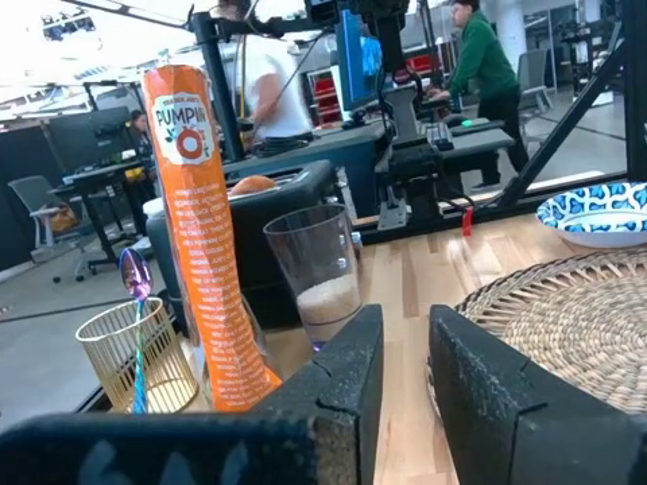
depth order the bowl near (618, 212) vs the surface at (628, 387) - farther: bowl near (618, 212)
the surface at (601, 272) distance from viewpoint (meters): 0.454
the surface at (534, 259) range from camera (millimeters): 541
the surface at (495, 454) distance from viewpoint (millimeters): 62
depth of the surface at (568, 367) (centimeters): 32.8
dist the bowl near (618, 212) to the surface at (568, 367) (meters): 0.374
